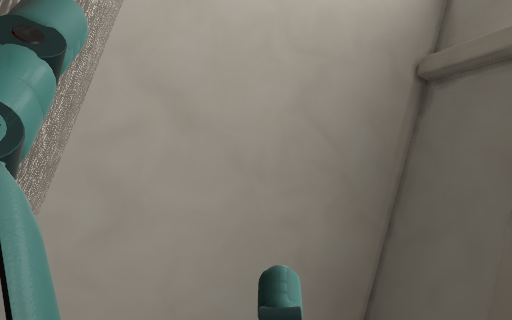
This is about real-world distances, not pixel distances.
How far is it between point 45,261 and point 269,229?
2646 mm

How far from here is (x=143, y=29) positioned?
2.437 m

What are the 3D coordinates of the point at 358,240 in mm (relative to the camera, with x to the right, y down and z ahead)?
(702, 551, 2914)

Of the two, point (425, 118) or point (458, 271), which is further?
point (425, 118)

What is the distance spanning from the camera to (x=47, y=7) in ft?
0.359

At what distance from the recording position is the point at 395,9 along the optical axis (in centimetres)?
310.5

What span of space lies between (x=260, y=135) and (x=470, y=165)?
1.272 metres

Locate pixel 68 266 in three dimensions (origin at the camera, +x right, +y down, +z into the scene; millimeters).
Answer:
(-990, 562, 2248)

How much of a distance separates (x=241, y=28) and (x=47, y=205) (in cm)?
151.8

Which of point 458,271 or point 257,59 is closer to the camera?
point 458,271

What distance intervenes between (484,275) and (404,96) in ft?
4.573

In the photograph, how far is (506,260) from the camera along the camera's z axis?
81.70 inches

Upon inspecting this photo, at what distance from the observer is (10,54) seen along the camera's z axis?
91mm

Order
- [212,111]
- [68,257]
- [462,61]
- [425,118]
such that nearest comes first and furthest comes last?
1. [68,257]
2. [212,111]
3. [462,61]
4. [425,118]

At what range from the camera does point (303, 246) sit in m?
2.759

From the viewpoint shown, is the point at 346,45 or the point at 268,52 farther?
the point at 346,45

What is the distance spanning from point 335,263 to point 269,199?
647mm

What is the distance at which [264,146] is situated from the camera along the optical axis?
2685 millimetres

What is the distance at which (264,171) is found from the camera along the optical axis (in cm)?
267.9

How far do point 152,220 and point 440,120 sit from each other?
6.571ft

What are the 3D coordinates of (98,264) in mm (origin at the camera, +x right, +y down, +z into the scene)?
(-852, 565, 2303)

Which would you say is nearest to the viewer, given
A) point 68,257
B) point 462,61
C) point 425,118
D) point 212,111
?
point 68,257

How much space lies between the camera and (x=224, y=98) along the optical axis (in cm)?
260.0
